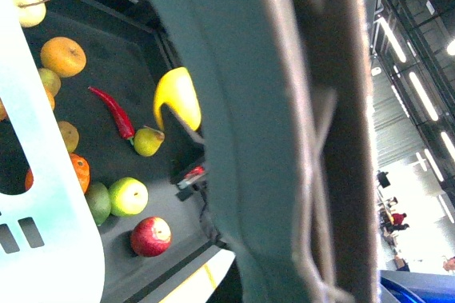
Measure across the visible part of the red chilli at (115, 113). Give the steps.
True size ≈ 13.5 cm
Edges: (99, 90), (132, 138)
Apparent size = √((132 − 99)² + (138 − 90)²) = 58 px
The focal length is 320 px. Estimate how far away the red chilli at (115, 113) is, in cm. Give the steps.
Distance from the camera = focal length × true size ÷ apparent size = 320 × 13.5 ÷ 58 = 74.5 cm
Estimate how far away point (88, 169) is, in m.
0.522
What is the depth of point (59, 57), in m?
0.623
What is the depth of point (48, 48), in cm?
62.4
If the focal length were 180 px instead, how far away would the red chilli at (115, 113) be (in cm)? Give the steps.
Distance from the camera = focal length × true size ÷ apparent size = 180 × 13.5 ÷ 58 = 41.9 cm
